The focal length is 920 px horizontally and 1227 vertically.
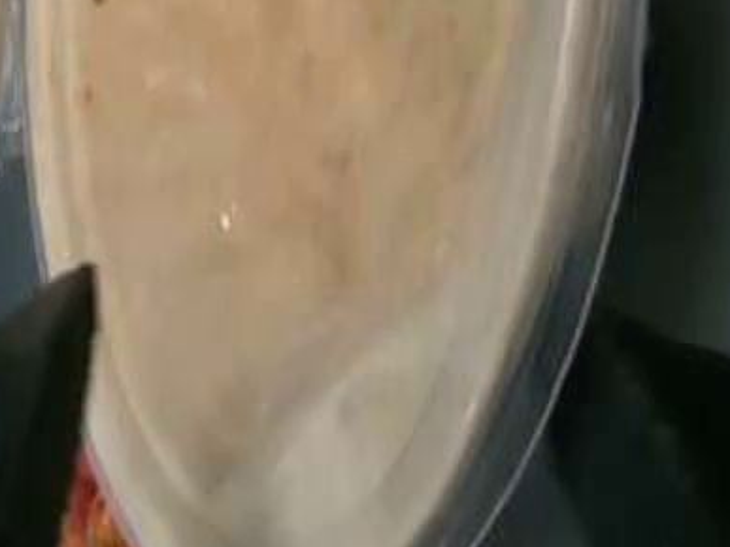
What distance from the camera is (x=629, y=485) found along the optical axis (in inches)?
4.17

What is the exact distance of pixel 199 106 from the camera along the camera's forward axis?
17.9 centimetres

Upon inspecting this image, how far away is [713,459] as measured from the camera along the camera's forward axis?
9.7 centimetres

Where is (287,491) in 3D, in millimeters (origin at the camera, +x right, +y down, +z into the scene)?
(-11, 24, 131)

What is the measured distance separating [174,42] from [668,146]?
98 mm

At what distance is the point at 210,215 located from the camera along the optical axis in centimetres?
16.5

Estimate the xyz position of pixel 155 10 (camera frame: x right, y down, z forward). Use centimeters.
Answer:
(-4.6, -4.3, 19.6)

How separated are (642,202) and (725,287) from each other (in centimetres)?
1.9

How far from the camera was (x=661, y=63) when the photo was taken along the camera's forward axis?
159 millimetres

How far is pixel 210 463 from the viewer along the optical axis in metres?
0.15

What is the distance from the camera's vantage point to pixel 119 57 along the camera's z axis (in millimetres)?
193

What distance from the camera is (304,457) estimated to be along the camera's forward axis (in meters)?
0.13

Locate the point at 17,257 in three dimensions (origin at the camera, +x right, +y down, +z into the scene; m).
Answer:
(-0.157, -0.005, 0.397)

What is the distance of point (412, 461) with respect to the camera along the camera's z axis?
0.372ft
